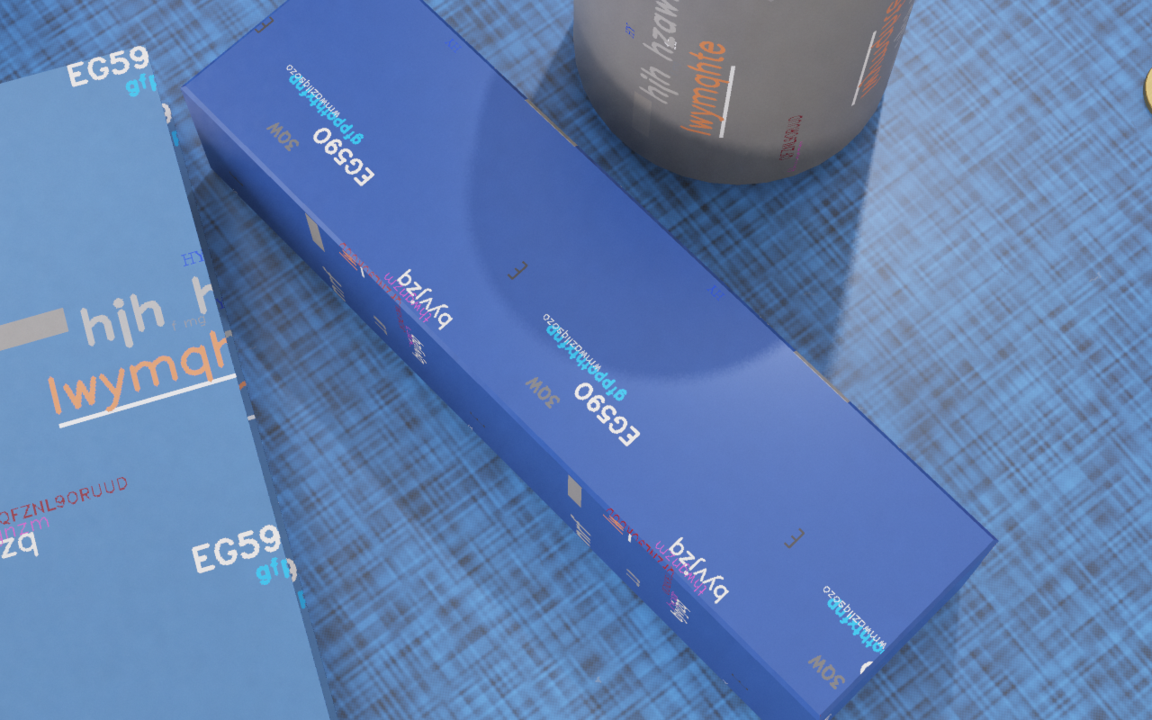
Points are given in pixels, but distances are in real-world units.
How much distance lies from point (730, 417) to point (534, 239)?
5.1 centimetres

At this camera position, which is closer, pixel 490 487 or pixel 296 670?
pixel 296 670

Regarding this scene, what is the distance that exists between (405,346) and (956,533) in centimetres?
11.5

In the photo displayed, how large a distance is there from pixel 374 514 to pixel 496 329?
53 mm

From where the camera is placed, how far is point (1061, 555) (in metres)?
0.41

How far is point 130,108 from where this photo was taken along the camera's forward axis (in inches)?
16.23

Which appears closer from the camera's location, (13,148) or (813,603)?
(813,603)

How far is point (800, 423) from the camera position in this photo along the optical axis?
1.243 ft

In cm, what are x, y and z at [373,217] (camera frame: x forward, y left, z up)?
(39.2, 3.9, 2.7)

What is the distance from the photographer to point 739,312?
0.39m

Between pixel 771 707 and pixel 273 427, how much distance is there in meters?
0.12

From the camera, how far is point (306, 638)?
0.38m

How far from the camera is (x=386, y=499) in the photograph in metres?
0.41

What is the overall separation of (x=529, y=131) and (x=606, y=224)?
0.080 feet

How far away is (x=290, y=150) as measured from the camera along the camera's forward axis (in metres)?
0.40

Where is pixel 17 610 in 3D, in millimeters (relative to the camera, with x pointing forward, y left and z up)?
(378, 103, -46)

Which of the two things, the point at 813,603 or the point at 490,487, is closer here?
the point at 813,603

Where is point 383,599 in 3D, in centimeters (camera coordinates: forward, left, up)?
(40.7, 3.8, -4.7)

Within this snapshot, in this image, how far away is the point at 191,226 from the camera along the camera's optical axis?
0.40 m

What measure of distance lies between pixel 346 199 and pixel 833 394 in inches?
3.92

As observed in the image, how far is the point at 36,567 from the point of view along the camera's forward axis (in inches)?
15.00
